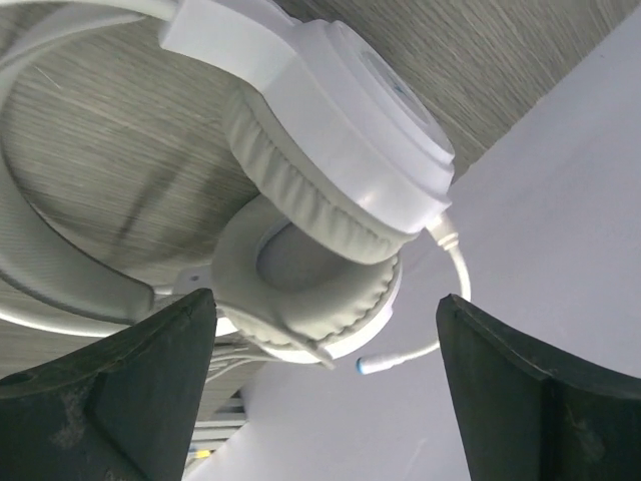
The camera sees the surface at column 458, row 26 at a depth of 0.225 m.
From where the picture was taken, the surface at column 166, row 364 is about 0.106 m away.
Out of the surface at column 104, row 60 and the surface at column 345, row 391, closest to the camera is the surface at column 104, row 60.
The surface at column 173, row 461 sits 0.110 m from the camera.
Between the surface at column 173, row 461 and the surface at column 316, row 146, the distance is 0.098 m.
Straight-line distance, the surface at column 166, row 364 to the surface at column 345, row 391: 0.306 m.
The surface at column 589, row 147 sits 0.283 m from the camera.
